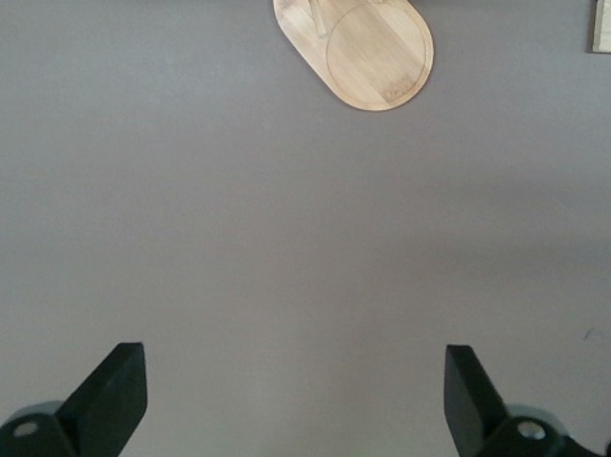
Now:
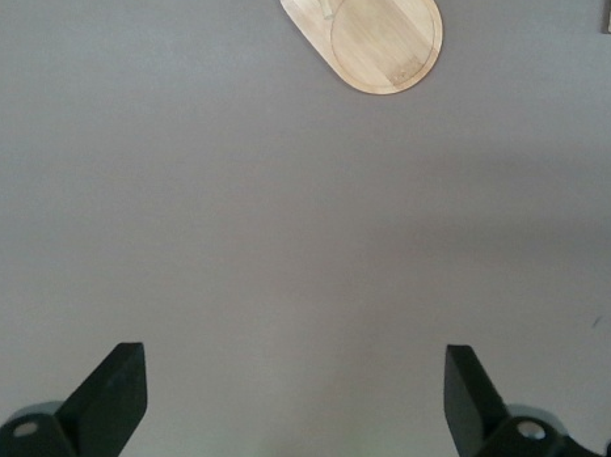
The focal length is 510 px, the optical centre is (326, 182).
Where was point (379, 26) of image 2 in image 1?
[372, 46]
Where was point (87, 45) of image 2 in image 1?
[91, 63]
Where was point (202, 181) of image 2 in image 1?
[201, 194]
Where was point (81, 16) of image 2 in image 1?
[87, 35]
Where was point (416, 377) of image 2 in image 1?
[410, 390]
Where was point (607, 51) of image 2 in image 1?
[592, 70]
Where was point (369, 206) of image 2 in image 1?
[363, 219]
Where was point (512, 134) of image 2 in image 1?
[501, 149]
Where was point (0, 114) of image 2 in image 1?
[6, 129]
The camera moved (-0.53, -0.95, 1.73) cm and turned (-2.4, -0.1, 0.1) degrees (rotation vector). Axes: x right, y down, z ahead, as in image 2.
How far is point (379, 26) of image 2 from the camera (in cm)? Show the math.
Same point in image 1: (372, 46)
Lens distortion: small
With the camera's turn undone = (372, 46) rotated by (2.4, 0.1, -0.1) degrees = (373, 23)
Parallax in x = 373 - 379 = -6 px, too small to triangulate
Depth ≈ 59.1 cm
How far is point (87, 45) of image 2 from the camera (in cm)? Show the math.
Same point in image 1: (91, 63)
Lens distortion: small
With the camera's turn undone = (91, 63) rotated by (2.4, 0.1, -0.1) degrees = (89, 41)
Parallax in y = 41 - 45 = -4 px, too small to triangulate
Depth ≈ 61.7 cm
